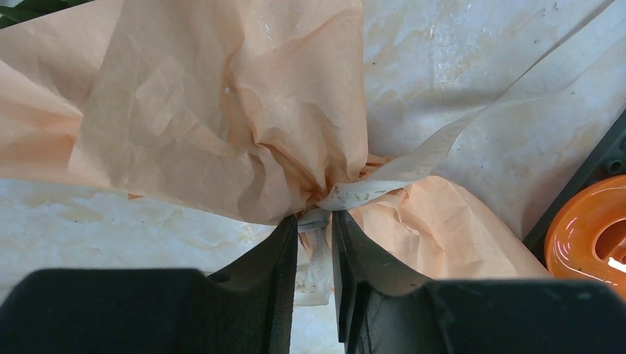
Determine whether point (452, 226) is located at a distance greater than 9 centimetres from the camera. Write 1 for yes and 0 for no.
1

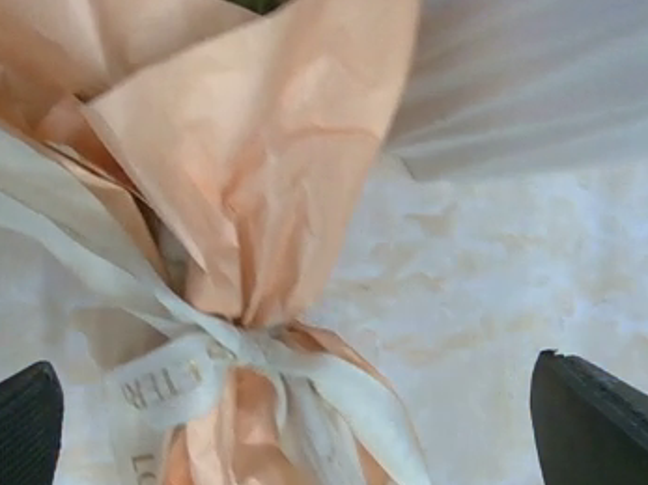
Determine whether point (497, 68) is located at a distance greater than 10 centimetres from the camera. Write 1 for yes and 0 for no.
1

